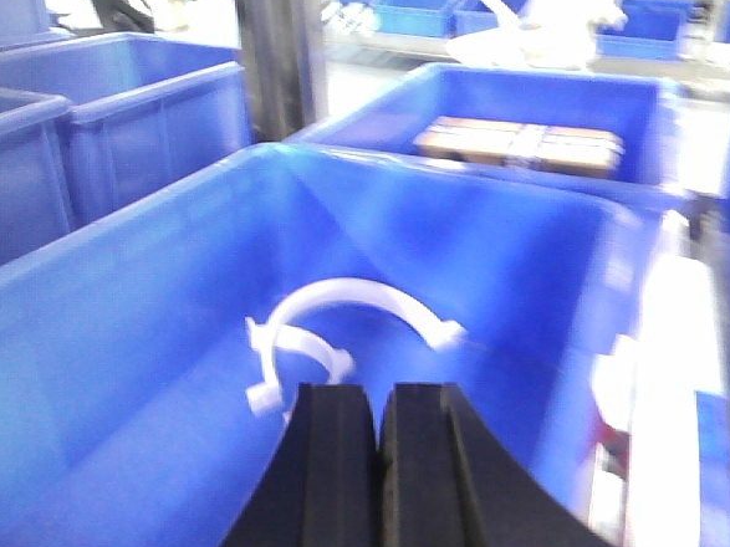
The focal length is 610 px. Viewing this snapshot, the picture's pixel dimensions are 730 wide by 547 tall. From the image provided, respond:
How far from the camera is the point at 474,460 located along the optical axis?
0.298 ft

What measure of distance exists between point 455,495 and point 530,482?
1.1 cm

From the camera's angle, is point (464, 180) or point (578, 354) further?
point (464, 180)

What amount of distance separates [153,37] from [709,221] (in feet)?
3.021

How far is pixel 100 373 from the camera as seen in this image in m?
0.427

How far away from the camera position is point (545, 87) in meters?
0.891

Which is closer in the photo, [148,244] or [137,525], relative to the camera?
[137,525]

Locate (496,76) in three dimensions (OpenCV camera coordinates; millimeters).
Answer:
(198, -296, 913)

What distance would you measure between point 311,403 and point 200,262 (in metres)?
0.410

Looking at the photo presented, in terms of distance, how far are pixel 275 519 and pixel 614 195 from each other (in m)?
0.454

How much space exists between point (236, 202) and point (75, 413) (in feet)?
0.685

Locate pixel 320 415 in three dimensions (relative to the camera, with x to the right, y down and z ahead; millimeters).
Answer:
(-8, 25, 108)

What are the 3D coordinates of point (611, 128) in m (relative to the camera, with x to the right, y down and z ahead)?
(0.355, -0.209, 0.877)

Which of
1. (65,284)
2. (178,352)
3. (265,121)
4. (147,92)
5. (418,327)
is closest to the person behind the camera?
(65,284)

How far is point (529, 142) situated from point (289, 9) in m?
0.375

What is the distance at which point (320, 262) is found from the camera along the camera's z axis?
2.011ft

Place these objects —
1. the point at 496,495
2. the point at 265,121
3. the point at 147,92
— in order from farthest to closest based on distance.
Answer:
the point at 265,121 → the point at 147,92 → the point at 496,495

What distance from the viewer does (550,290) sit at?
0.514 m

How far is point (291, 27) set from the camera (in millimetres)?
847

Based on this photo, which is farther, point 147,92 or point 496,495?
point 147,92

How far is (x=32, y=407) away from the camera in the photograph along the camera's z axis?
383mm

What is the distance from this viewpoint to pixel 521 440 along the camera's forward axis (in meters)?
0.456

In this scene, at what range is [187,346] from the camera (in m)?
0.508
